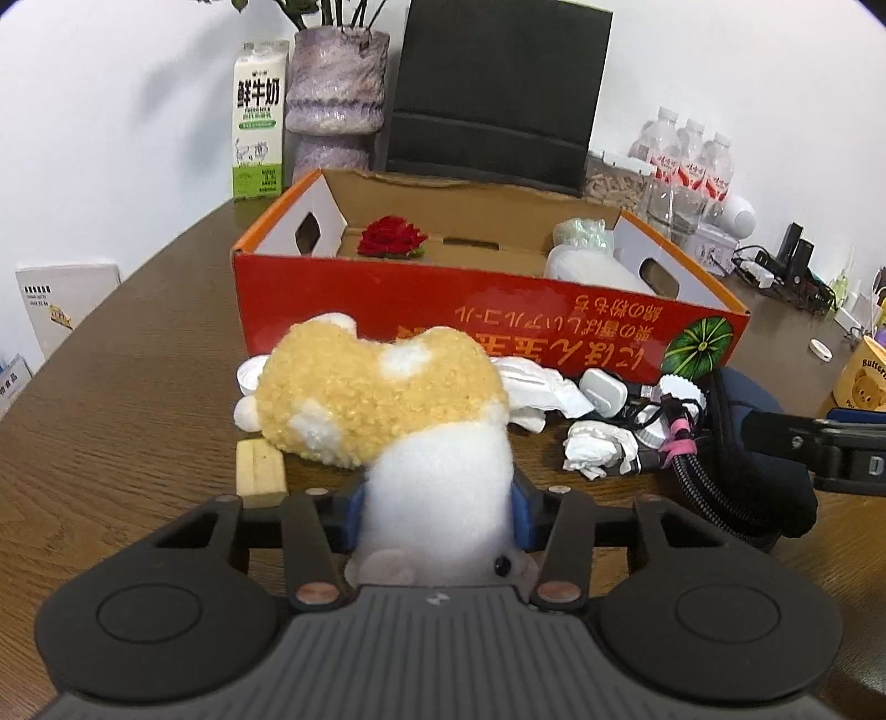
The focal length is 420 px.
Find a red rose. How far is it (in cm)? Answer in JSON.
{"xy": [389, 236], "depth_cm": 33.8}
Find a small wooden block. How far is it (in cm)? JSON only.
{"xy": [259, 461], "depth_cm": 16.2}
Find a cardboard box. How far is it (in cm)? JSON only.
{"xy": [478, 281], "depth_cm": 20.2}
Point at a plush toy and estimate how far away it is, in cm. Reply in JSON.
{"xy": [416, 411], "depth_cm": 13.6}
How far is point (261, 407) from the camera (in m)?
0.153
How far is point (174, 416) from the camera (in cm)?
18.9
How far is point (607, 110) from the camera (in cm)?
51.9
